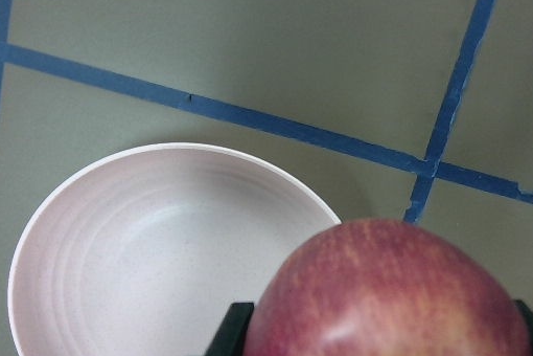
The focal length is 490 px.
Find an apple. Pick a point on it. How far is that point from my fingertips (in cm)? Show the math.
Where the fingertips would meet: at (374, 323), depth ≈ 15.9 cm
Apple: at (388, 350), depth ≈ 10.1 cm
Ahead = object depth - fingertip depth = 10.1 - 15.9 = -5.8 cm
Right of the fingertips ≈ -0.1 cm
Down from the fingertips ≈ -0.8 cm
Distance = √(ahead² + right² + down²) = √((-5.8)² + (-0.1)² + (-0.8)²) = 5.9 cm
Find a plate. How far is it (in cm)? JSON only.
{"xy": [135, 258], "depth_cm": 28.1}
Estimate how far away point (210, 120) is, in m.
0.269
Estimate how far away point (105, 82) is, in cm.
26.1
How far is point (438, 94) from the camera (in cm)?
27.0
